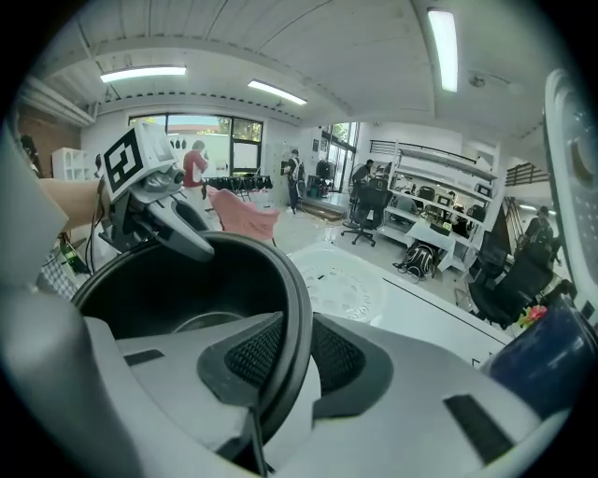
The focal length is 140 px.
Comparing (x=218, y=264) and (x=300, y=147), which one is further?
(x=300, y=147)

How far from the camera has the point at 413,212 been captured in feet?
9.90

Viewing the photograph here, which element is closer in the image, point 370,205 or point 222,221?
point 222,221

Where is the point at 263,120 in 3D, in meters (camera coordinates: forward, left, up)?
(3.253, 1.036, 3.586)

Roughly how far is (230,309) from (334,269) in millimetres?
297

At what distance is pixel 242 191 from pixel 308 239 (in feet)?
5.74

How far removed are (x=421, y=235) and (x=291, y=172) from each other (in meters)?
3.51

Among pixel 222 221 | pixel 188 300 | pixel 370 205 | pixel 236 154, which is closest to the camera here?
pixel 188 300

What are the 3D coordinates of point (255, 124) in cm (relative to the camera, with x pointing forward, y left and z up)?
(326.5, 128.1, 347.6)

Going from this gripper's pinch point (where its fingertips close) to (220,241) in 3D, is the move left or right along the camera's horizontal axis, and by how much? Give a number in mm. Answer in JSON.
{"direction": "left", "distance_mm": 76}

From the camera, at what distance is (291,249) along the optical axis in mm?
2112

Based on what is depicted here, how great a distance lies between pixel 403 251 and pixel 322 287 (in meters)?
2.80

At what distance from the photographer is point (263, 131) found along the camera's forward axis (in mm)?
3417

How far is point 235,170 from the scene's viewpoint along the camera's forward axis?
141.70 inches

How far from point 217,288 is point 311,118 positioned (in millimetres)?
5090

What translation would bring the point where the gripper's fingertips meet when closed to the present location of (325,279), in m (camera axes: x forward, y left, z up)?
(0.247, -0.074, -0.040)

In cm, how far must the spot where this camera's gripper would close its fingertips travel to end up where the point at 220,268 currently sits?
8.8

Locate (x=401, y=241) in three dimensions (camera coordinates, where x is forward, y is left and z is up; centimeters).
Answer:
(243.6, -202.3, 4.8)

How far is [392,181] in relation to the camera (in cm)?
242.5

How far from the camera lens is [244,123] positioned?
3.09m

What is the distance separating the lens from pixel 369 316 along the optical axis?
0.25 metres

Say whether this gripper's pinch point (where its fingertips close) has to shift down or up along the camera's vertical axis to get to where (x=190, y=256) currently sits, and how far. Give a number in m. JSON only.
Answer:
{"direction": "up", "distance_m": 0.037}

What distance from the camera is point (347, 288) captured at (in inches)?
12.80

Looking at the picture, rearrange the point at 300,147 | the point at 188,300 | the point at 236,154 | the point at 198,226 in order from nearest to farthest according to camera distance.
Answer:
1. the point at 188,300
2. the point at 198,226
3. the point at 236,154
4. the point at 300,147

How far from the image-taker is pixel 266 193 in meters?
3.67

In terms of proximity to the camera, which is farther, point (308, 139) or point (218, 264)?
point (308, 139)

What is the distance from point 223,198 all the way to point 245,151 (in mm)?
3375
